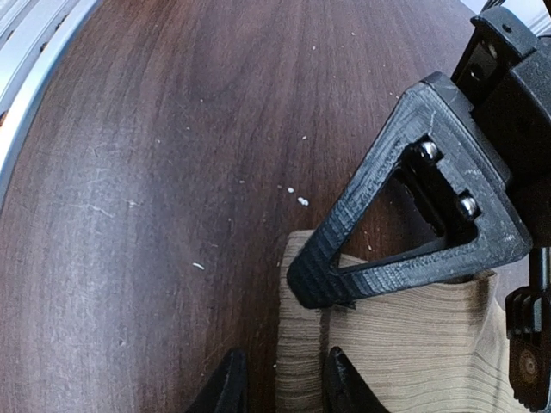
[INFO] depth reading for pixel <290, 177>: 12.6 cm
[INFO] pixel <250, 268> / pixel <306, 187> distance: 4.4 cm
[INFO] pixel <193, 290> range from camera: 9.8 cm
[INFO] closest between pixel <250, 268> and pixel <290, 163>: pixel <250, 268>
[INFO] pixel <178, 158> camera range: 11.1 cm
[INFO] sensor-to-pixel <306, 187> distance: 12.8 cm
